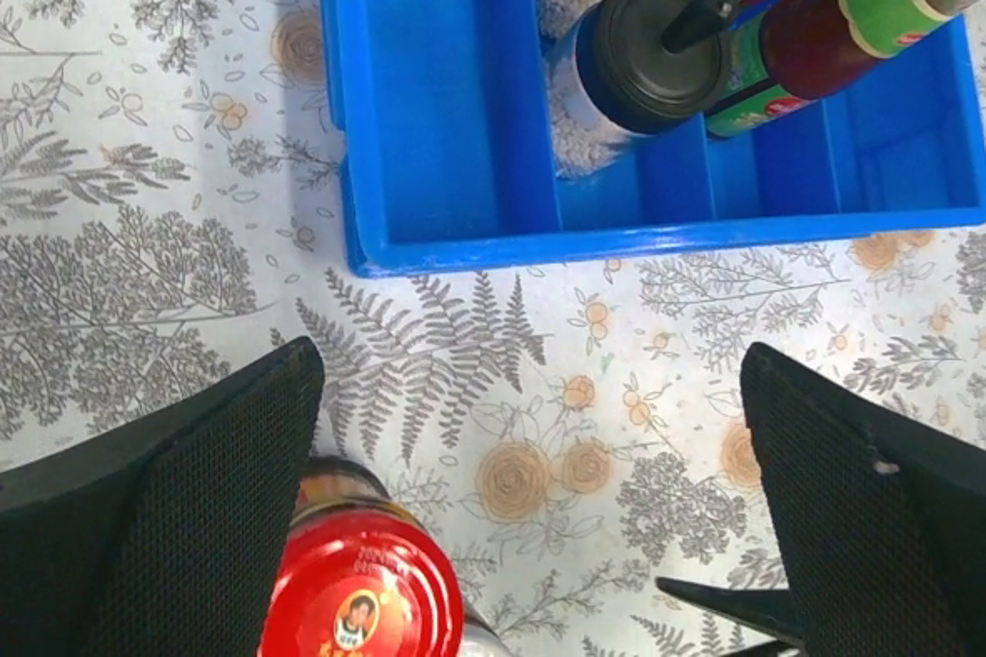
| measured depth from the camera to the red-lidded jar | 20.4 centimetres. |
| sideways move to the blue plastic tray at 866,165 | Right: 21.1 centimetres. |
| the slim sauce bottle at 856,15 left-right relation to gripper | Right. |
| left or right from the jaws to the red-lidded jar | Left. |
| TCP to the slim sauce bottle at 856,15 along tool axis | 18.8 centimetres. |
